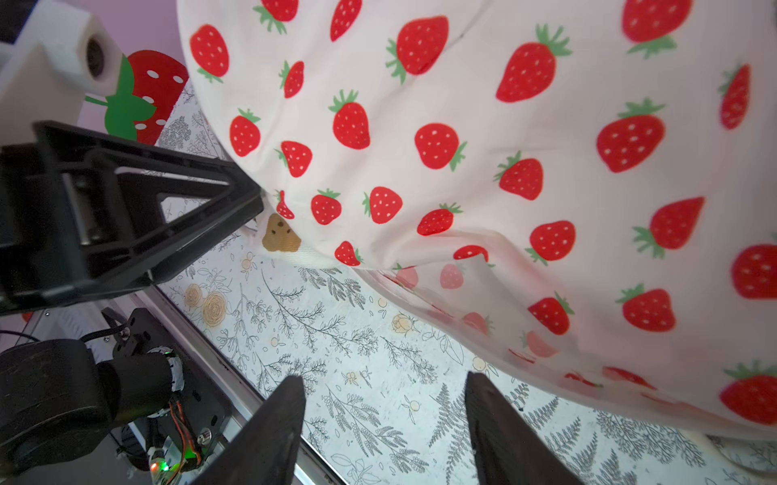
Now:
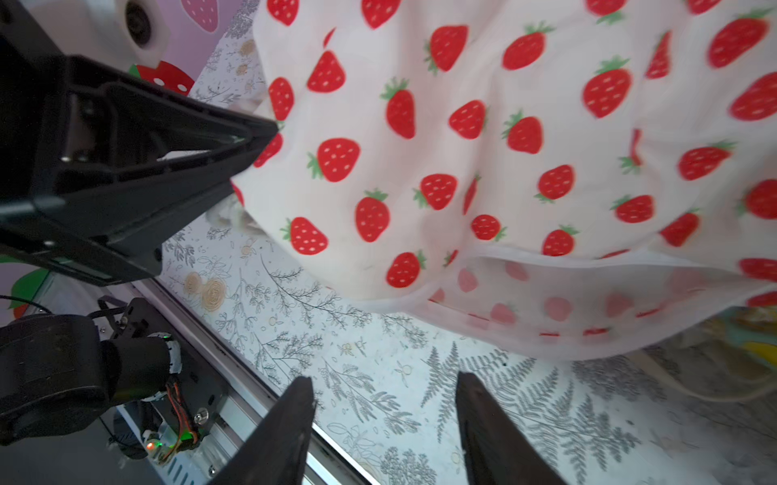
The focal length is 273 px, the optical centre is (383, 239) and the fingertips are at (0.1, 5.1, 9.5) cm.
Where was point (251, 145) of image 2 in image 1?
[234, 195]
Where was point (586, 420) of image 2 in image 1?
[610, 478]
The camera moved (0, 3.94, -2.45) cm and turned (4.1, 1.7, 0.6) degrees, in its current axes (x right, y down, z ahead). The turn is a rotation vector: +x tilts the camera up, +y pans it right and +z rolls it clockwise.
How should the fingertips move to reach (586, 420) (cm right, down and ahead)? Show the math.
Match in image 1: (610, 478)
Lens distortion: small
With the camera's turn undone = (610, 478) rotated by (-4.1, -1.7, -0.6) degrees = (614, 506)
Shift in y = 506 − 420 = 86 px
Pixels from centre = 506 − 239 = 267 px
Depth = (focal length × move down − pixels from centre × move ahead) / shift = (273 × 3.94 − 267 × (-2.45)) / 86 = (1075.62 − (-654.15)) / 86 = 1729.77 / 86 = 20.1 cm
Right of the camera ≈ 15.0 cm
Down from the camera ≈ 12.5 cm
Offset = (right, down, depth) − fingertips = (15.0, 12.5, 20.1) − (0.1, 5.1, 9.5) = (14.9, 7.4, 10.6) cm
Would the fingertips close on that exact spot? no
